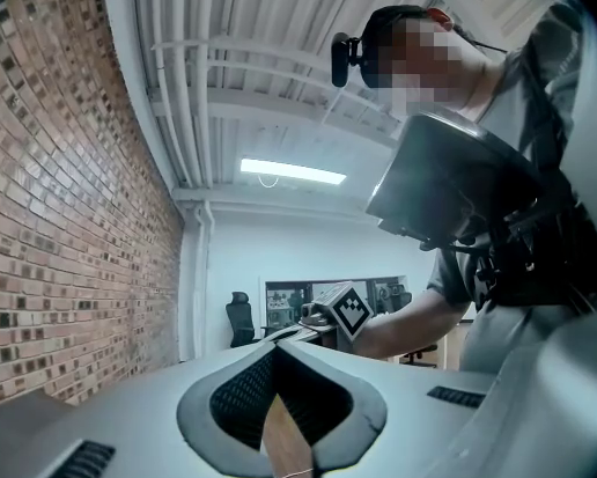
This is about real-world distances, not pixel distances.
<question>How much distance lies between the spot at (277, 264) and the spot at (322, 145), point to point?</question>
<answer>around 2018 millimetres</answer>
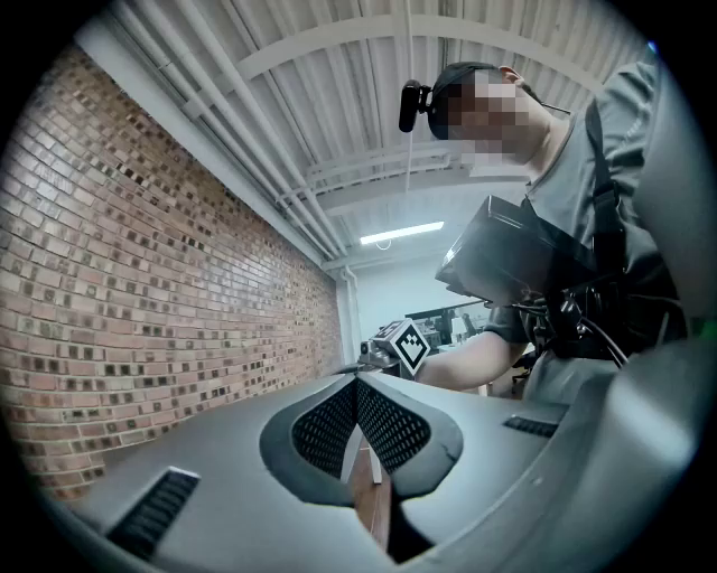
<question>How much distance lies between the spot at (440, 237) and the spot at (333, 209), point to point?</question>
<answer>around 2204 millimetres</answer>
